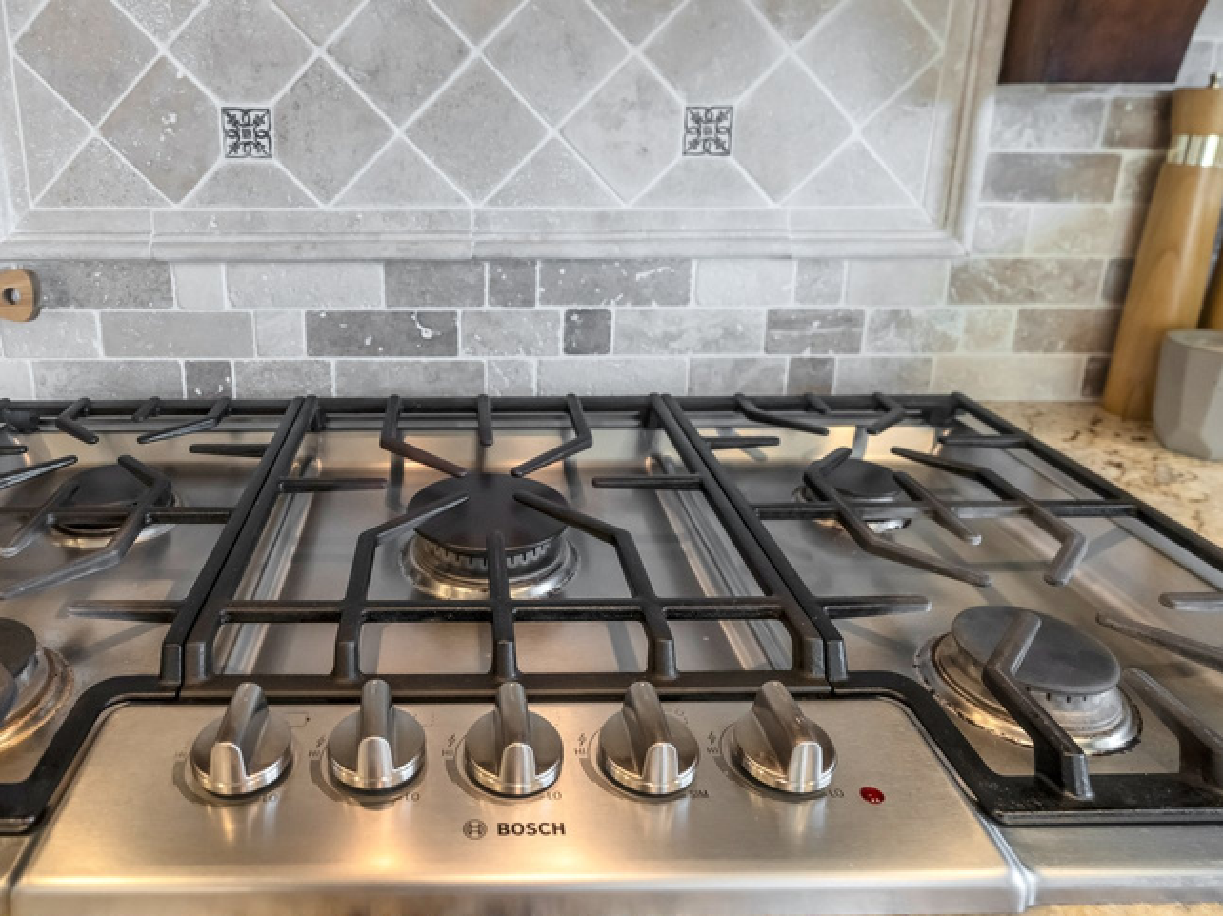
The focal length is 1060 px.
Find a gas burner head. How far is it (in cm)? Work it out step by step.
Position in the image: (1041, 673)
Opposite edges: (926, 646), (1138, 716)
Size in pixels = √((1138 - 926)² + (716 - 646)²) = 223 px
Real size ≈ 12.5 cm
Depth = focal length · real size / size in pixels = 1060 · 12.5 / 223 = 59.4 cm
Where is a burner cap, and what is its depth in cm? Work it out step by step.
Position in the image: (1046, 654)
Opposite edges: (953, 619), (1119, 680)
Size in pixels = √((1119 - 953)² + (680 - 619)²) = 177 px
Real size ≈ 9.9 cm
Depth = focal length · real size / size in pixels = 1060 · 9.9 / 177 = 59.3 cm
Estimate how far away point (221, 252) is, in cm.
95.5
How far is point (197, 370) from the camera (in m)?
1.00
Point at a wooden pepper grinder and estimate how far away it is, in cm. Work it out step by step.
Position in the image: (1176, 240)
Opposite edges: (1124, 416), (1218, 77)
Size in pixels = √((1218 - 1124)² + (416 - 77)²) = 352 px
Real size ≈ 31.2 cm
Depth = focal length · real size / size in pixels = 1060 · 31.2 / 352 = 94.0 cm
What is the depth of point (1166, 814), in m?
0.52
